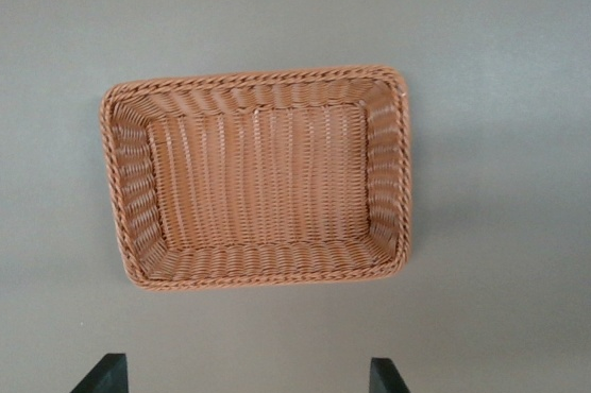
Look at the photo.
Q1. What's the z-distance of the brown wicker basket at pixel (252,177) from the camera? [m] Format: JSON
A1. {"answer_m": 0.530}

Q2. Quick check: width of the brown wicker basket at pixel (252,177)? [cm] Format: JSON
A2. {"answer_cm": 24.3}

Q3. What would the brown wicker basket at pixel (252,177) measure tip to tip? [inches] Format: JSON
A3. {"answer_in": 13.6}

